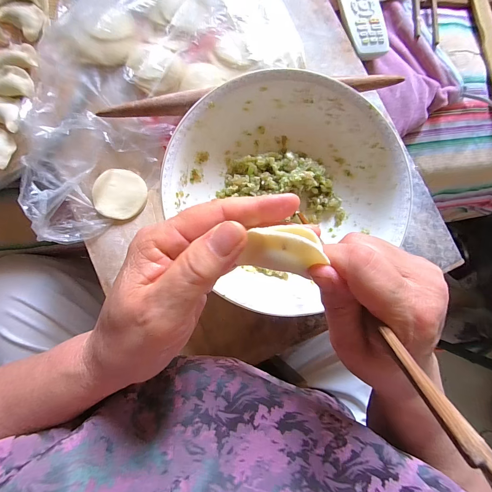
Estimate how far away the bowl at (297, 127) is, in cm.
27.2
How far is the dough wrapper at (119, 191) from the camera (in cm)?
29.8
